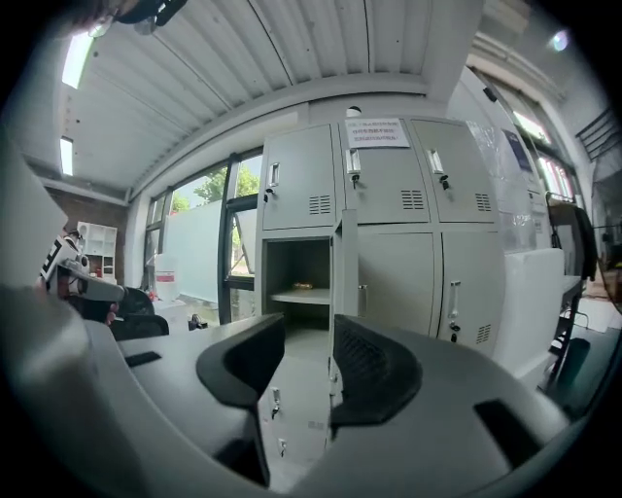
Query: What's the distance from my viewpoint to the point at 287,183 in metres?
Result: about 0.505 m
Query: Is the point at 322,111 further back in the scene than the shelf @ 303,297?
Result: yep
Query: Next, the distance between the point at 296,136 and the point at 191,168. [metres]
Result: about 2.199 m
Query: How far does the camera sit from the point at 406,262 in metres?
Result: about 0.378 m
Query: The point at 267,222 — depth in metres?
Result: about 0.511 m
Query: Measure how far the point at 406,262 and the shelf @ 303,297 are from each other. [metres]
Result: about 0.354 m
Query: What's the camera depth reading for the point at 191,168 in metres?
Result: about 1.705 m
